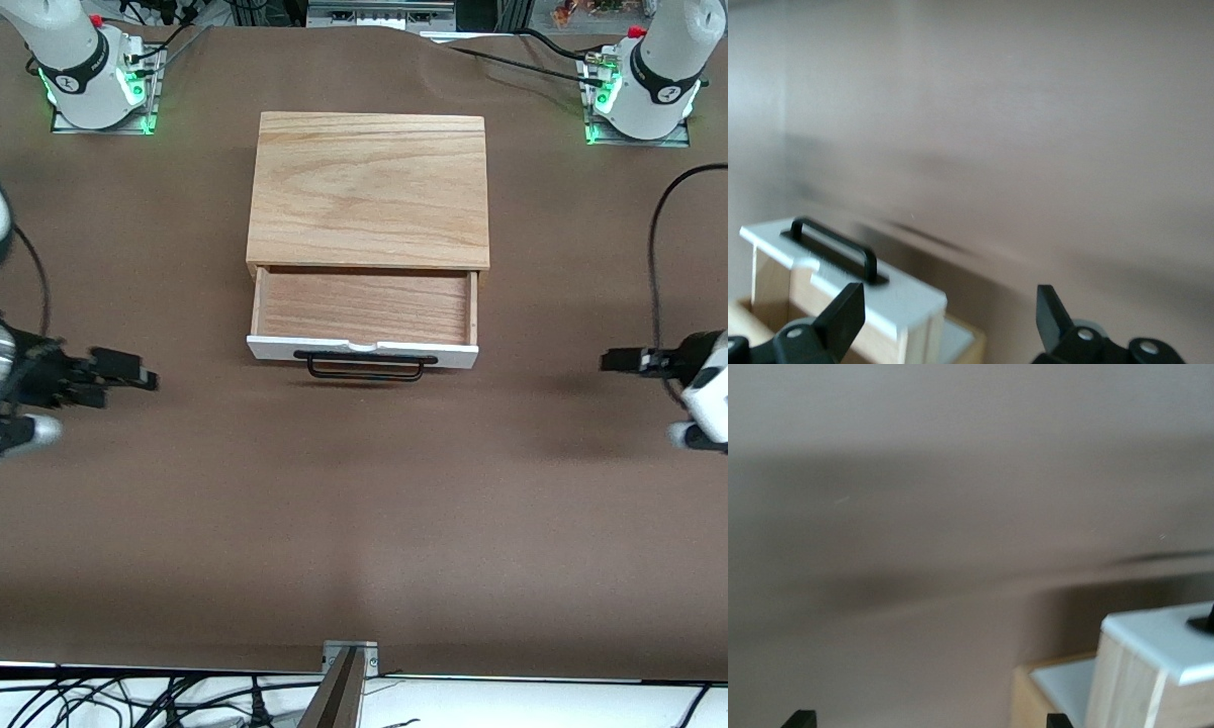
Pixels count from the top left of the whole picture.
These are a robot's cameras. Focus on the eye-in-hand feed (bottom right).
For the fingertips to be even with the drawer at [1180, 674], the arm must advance 93 mm.
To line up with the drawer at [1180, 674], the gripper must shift right.
